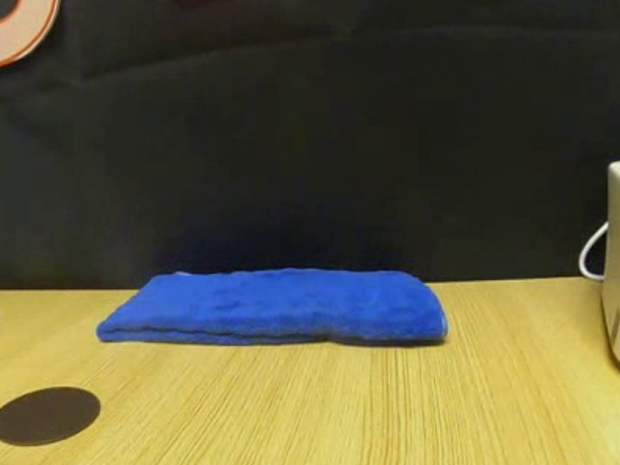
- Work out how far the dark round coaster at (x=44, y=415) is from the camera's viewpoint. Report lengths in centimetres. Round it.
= 31
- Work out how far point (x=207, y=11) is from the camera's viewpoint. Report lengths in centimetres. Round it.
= 45
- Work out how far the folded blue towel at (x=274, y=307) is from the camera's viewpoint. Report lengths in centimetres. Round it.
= 44
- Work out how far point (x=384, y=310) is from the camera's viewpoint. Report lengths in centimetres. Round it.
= 42
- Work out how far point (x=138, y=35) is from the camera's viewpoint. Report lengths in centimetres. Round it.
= 47
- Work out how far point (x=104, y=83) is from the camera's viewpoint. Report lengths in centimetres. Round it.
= 50
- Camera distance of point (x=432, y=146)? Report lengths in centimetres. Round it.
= 46
